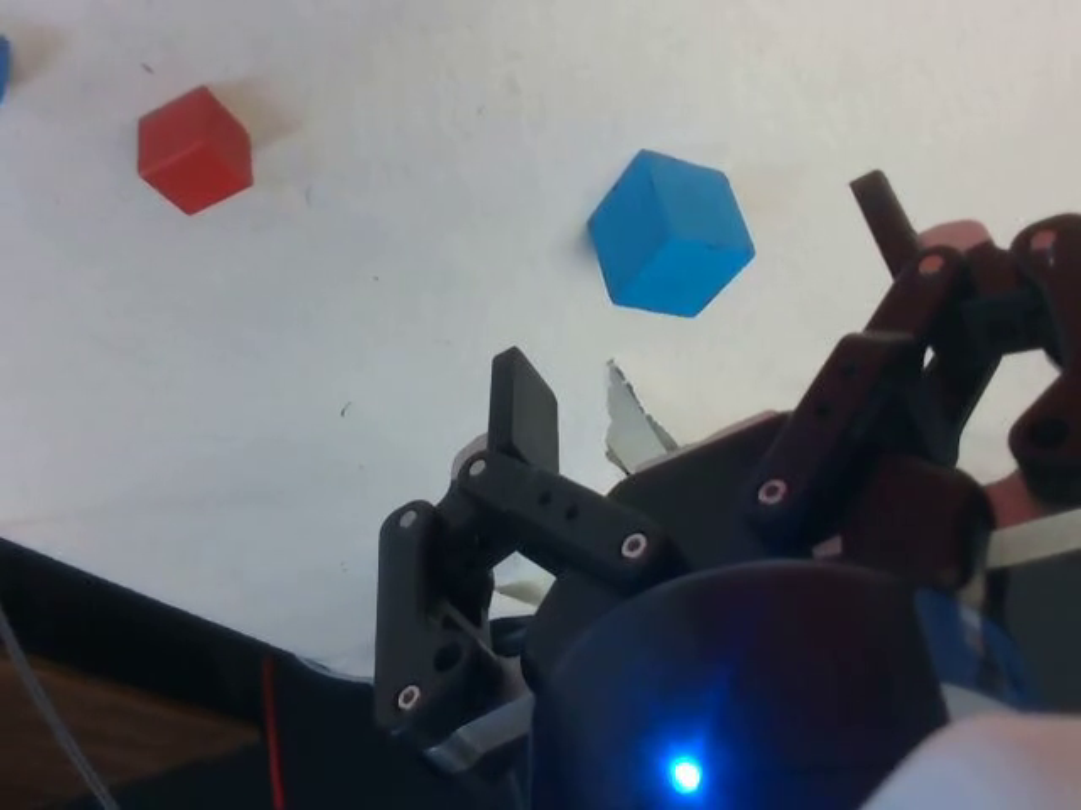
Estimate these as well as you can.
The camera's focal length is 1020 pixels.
Which is more close to camera, the big blue cube near (669, 230) or the small red cube near (196, 149)?
Answer: The small red cube is closer.
Teleop here, how wide is the big blue cube near (669, 230) so I can set the jaws?
Answer: Somewhere near 78 millimetres.
Any idea how wide the small red cube near (196, 149) is?
Answer: About 44 millimetres.
